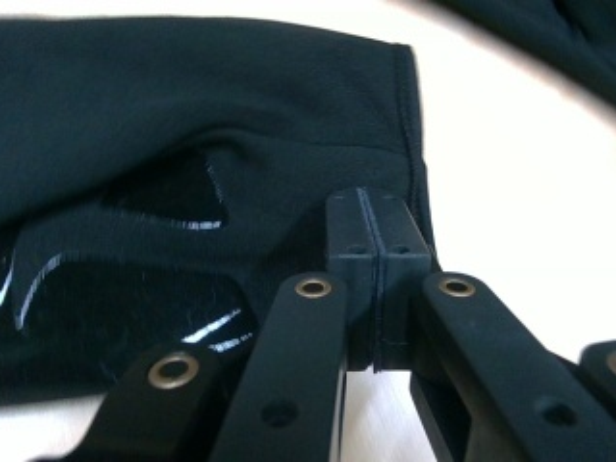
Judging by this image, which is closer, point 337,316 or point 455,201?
point 337,316

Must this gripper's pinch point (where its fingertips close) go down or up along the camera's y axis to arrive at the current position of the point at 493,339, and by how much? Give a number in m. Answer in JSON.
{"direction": "down", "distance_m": 0.021}

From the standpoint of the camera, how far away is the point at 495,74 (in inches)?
5.35

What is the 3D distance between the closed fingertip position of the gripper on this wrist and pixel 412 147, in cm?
2.6

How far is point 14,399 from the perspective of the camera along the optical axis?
8.6 centimetres

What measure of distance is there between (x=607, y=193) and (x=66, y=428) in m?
0.16

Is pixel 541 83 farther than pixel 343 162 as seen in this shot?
Yes

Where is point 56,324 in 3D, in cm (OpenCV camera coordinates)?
(-5.3, 2.0, 9.1)

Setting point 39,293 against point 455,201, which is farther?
point 455,201

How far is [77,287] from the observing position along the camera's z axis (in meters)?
0.09

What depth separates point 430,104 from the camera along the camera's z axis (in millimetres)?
128

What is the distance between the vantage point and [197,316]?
9.5cm

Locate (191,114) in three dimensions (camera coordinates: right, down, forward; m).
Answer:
(-0.028, -0.028, 0.103)

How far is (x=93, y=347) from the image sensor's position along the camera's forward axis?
9.1cm

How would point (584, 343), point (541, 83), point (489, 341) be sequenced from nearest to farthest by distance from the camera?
point (489, 341) → point (584, 343) → point (541, 83)

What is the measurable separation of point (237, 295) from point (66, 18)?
84 millimetres

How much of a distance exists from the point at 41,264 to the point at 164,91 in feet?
0.16

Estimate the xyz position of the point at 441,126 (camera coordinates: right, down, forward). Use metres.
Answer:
(0.042, -0.033, 0.128)

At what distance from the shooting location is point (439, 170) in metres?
0.12

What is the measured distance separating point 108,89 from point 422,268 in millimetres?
85

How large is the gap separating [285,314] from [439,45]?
11.2 cm

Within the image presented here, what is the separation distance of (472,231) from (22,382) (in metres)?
0.11

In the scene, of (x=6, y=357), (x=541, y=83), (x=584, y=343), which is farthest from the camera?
(x=541, y=83)

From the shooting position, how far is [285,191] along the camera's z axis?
103 millimetres

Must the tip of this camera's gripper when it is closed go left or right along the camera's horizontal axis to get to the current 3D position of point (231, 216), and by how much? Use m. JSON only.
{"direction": "left", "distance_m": 0.029}

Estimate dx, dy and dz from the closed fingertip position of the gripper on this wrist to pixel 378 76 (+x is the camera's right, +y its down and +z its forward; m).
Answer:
(0.009, -0.039, 0.010)

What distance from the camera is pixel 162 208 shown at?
0.10 m
